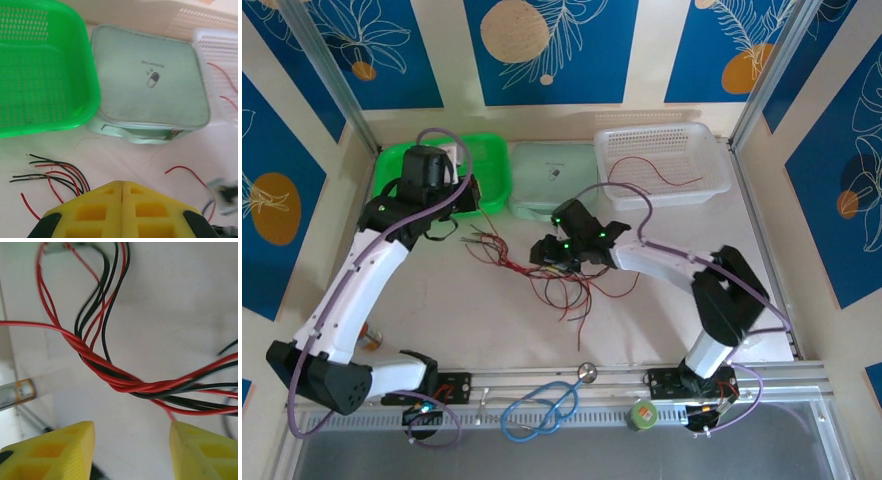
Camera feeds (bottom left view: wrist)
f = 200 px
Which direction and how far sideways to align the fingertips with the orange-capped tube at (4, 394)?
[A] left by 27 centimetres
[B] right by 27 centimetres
A

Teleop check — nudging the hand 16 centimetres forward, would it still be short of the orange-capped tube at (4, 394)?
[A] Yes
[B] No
A

